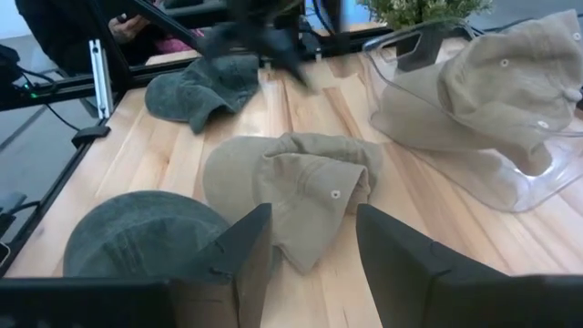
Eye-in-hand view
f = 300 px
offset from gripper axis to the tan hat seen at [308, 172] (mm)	right 6, down 50
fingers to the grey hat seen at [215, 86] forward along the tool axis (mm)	417
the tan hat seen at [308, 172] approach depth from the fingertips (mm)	167
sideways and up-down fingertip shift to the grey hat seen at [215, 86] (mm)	left 137, up 6
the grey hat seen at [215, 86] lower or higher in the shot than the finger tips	higher
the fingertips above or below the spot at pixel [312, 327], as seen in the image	above
